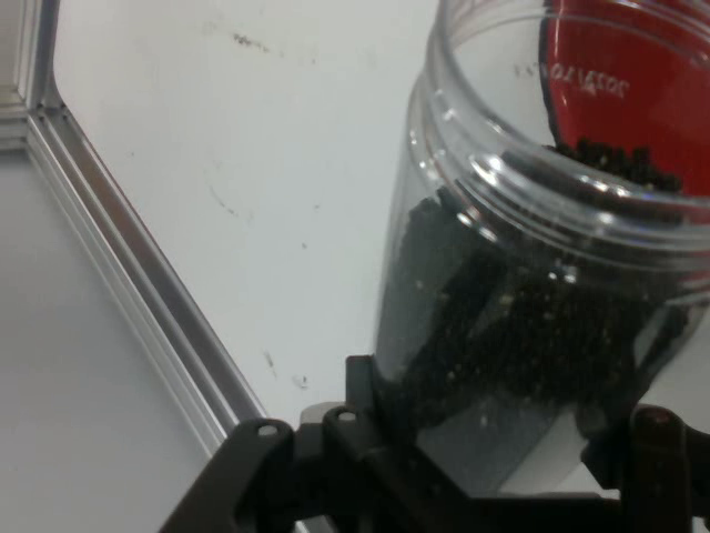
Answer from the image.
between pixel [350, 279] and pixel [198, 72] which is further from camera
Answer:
Pixel [198, 72]
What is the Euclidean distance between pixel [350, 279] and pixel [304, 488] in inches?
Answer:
About 10.5 inches
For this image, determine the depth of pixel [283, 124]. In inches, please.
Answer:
About 16.2 inches
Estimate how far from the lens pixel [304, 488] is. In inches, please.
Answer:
About 5.1 inches
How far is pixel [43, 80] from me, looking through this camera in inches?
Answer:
About 31.8 inches
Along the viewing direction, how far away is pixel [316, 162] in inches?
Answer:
About 15.6 inches
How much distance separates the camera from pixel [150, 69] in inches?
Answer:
About 20.4 inches
